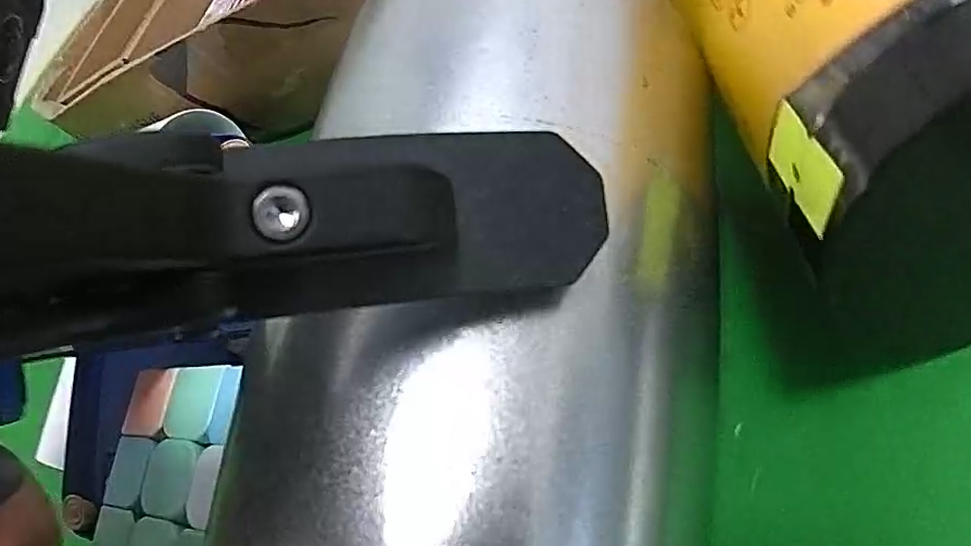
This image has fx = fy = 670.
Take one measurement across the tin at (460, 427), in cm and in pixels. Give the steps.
Physical span ~ 7.3 cm
Endpoints: (243, 387), (712, 474)
Apparent span = sqrt((712 - 243)**2 + (474 - 387)**2) = 477 px
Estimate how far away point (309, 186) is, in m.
0.066
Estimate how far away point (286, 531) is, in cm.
8.5
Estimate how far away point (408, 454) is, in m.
0.082
